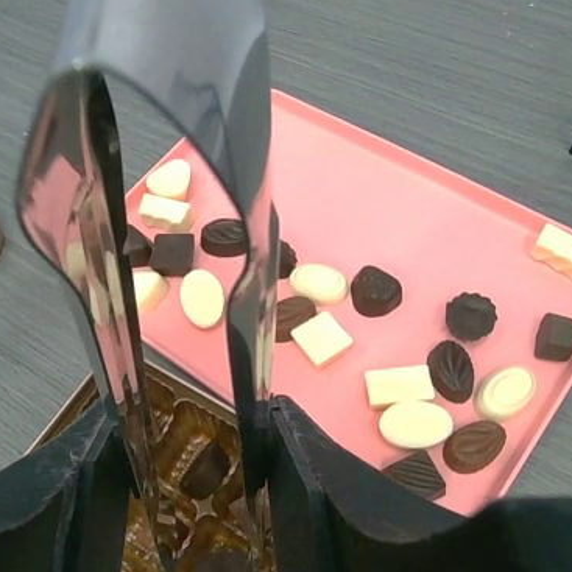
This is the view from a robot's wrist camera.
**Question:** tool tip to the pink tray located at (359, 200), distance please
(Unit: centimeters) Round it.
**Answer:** 31

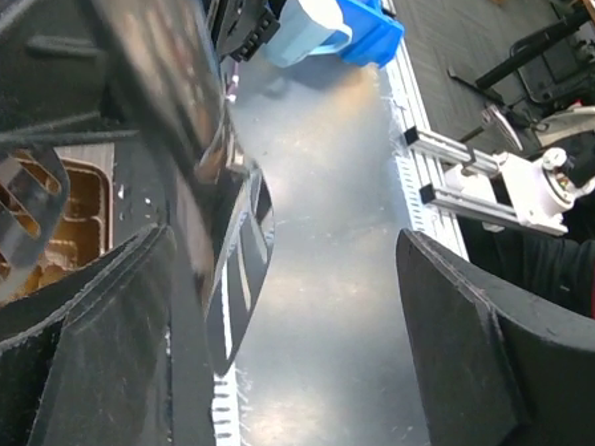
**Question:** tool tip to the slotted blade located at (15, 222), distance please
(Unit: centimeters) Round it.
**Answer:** 7

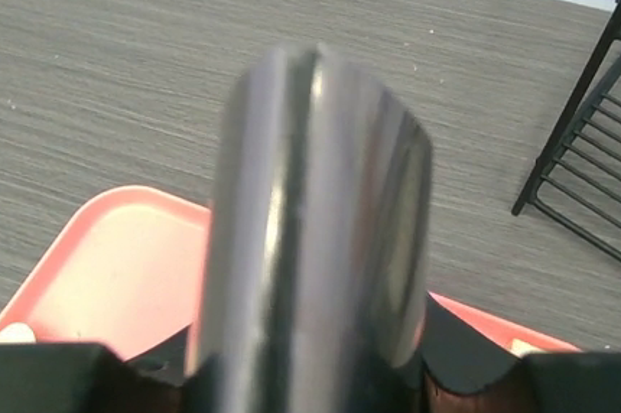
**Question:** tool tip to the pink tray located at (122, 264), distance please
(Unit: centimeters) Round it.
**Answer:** 21

